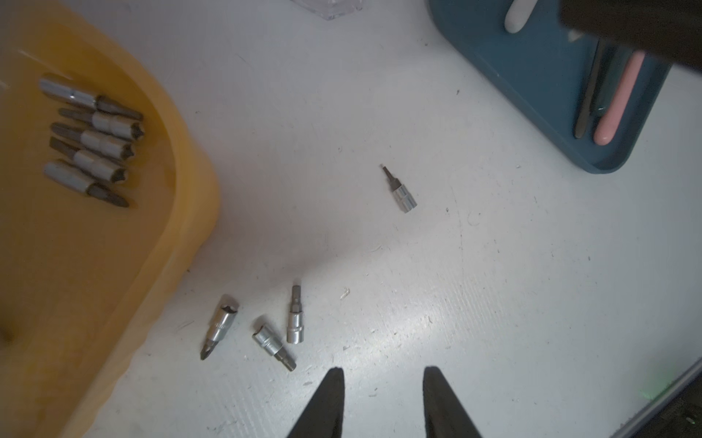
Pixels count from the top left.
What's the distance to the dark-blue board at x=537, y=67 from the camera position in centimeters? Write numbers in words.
twenty-one centimetres

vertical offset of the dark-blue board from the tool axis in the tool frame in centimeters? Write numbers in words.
eleven centimetres up

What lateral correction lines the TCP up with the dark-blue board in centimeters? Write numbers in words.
fifteen centimetres to the right

